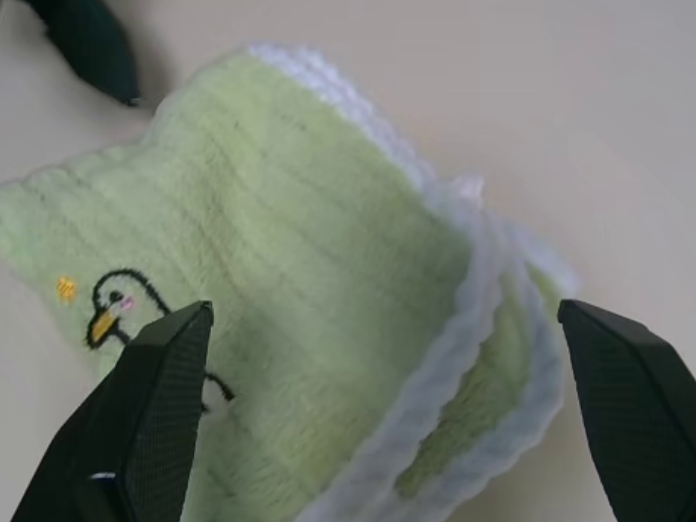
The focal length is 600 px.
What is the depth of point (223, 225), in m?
0.19
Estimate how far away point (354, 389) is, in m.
0.16
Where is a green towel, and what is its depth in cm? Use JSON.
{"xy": [384, 348], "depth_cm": 16.6}
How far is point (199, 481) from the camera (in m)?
0.16
